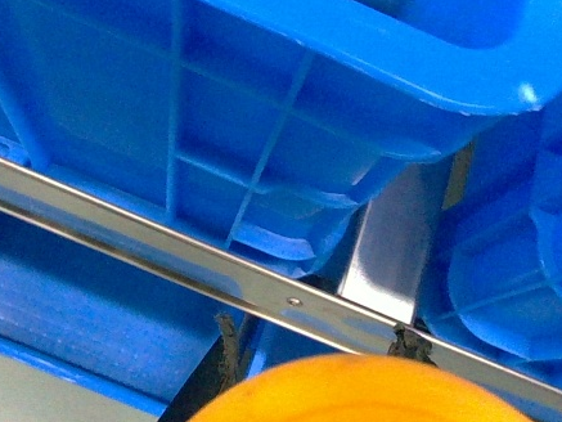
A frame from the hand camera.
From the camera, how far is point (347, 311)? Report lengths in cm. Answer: Around 23.9cm.
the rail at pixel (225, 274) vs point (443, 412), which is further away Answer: The rail at pixel (225, 274).
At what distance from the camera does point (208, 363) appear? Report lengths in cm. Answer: Around 9.7cm.
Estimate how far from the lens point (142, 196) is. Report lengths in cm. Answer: Around 22.4cm.
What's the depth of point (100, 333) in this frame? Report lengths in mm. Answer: Around 703mm.
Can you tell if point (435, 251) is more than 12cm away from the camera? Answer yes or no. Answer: Yes.
